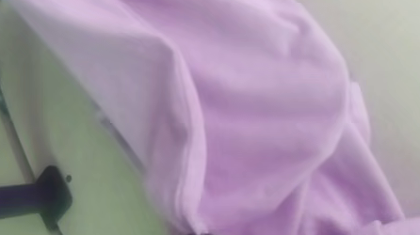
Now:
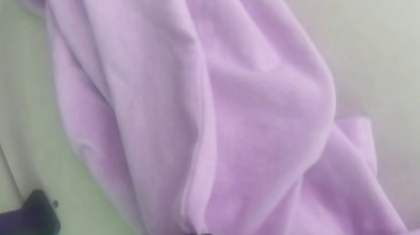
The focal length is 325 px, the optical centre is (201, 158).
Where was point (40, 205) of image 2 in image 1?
[52, 180]
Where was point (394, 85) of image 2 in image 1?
[379, 53]
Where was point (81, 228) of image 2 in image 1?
[93, 201]
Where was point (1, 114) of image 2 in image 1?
[17, 99]
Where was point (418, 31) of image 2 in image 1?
[397, 9]
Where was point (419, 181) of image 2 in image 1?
[407, 134]
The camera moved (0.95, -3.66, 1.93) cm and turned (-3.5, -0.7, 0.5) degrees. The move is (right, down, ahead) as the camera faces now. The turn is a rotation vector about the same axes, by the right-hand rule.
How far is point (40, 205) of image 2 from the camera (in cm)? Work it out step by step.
Same point in image 1: (52, 180)
Lens distortion: too large to triangulate
Depth by eye ≈ 26.3 cm
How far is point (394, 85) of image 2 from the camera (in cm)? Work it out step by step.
Same point in image 1: (379, 53)
Lens distortion: too large to triangulate
Depth by eye ≈ 14.1 cm
